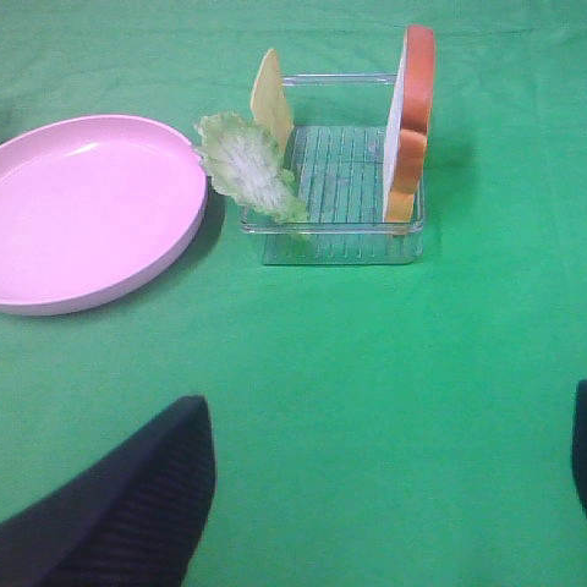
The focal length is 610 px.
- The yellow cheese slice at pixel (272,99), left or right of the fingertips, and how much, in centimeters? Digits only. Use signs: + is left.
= 8.5
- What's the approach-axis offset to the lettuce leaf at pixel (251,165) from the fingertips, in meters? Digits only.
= 0.351
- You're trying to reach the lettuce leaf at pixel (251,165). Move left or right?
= left
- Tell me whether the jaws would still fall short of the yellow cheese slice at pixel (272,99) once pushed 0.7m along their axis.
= no
